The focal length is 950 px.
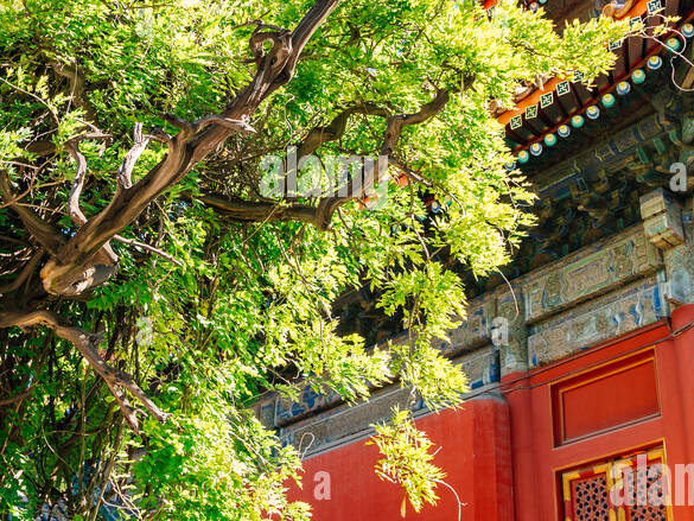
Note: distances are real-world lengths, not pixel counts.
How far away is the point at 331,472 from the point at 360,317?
163 cm

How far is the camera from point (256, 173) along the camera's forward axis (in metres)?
5.37

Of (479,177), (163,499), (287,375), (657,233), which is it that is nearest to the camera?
(163,499)

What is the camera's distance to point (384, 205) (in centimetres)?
572

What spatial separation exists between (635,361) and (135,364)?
441cm

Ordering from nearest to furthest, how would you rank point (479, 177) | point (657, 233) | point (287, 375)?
point (479, 177), point (657, 233), point (287, 375)

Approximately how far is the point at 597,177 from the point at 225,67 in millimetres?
4353

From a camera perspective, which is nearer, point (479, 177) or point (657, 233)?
point (479, 177)

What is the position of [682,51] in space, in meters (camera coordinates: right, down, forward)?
(2.50, -1.56, 7.12)

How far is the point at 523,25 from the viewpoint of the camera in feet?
17.5

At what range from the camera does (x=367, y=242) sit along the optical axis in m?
5.98

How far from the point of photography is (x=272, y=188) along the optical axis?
5.21 m

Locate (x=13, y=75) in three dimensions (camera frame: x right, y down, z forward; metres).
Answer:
(-1.75, -0.97, 4.94)

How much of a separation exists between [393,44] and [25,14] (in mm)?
1871

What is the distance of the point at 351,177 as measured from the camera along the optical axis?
203 inches

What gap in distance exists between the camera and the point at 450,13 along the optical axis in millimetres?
5023

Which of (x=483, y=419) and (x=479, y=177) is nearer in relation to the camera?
(x=479, y=177)

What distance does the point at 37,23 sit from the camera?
4.50m

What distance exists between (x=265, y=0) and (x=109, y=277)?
5.89ft

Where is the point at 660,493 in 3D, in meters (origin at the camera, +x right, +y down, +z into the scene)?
(2.35, 1.74, 7.29)

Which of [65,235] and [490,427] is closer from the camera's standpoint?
[65,235]

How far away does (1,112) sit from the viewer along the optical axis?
496 centimetres

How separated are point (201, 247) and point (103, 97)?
39.1 inches
